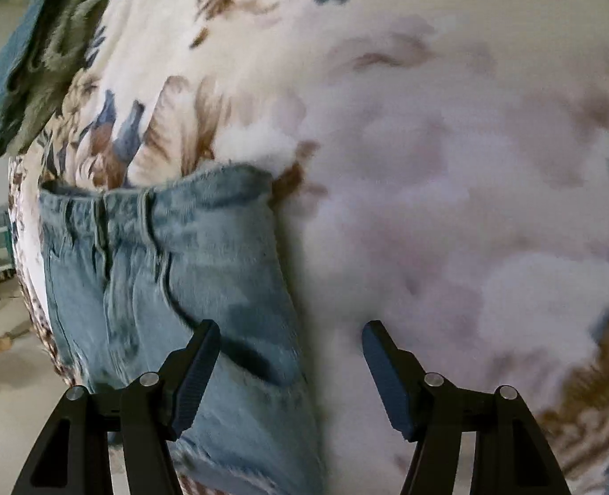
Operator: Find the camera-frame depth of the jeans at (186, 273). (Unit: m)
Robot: around 0.13 meters
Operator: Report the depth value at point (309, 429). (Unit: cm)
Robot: around 13 centimeters
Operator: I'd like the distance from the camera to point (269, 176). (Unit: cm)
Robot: around 12 centimeters
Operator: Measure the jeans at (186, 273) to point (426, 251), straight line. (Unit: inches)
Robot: around 5 inches
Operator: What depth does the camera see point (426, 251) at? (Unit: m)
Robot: around 0.10 meters
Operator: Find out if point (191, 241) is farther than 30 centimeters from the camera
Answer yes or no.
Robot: no
